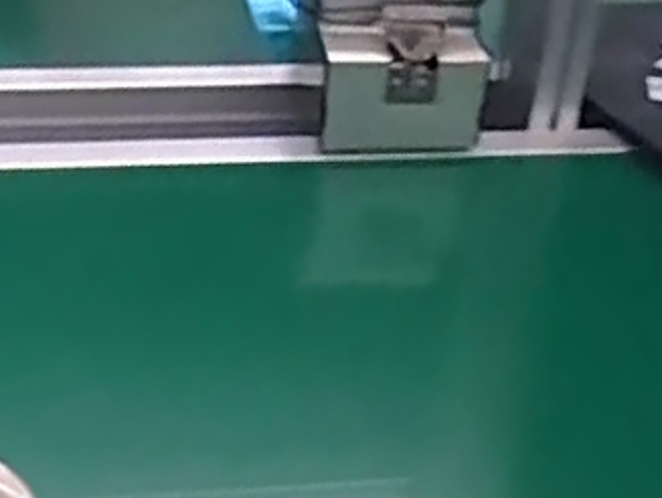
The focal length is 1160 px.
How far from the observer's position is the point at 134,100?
1.003 metres

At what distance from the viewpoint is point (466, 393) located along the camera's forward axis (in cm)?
123.9

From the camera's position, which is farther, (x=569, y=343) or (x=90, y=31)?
(x=90, y=31)

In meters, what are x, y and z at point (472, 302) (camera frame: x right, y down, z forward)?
(0.143, 0.055, 1.184)

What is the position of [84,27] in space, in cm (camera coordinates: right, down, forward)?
(-27.7, -24.7, 129.8)

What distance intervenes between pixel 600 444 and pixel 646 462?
51 millimetres

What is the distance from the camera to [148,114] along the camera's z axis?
0.998 meters

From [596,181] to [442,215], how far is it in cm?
13.9

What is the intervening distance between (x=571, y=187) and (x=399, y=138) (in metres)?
0.215

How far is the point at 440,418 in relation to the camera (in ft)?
4.126

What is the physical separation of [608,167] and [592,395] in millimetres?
300

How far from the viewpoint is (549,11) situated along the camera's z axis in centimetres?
93.8

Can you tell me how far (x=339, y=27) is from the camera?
89.2cm

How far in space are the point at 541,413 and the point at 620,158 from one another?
0.349m

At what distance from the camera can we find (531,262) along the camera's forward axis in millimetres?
1130

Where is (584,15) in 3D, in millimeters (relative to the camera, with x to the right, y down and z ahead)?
(195, -180, 924)

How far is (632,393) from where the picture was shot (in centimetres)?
117.9

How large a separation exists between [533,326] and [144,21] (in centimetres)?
53.8

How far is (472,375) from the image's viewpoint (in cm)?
122.8
